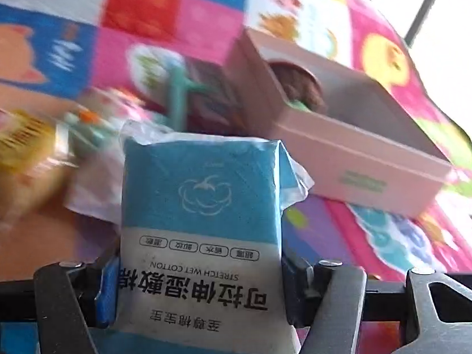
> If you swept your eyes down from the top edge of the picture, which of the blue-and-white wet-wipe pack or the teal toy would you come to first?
the teal toy
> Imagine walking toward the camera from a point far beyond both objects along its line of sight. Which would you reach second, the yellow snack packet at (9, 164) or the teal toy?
the yellow snack packet
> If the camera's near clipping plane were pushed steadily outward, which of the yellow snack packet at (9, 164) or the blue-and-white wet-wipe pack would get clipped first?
the blue-and-white wet-wipe pack
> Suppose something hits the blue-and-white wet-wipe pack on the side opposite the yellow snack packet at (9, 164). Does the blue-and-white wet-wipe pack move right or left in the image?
left
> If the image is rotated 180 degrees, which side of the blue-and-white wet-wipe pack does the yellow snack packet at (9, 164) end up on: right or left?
right
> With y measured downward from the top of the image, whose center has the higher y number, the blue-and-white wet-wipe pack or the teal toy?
the blue-and-white wet-wipe pack
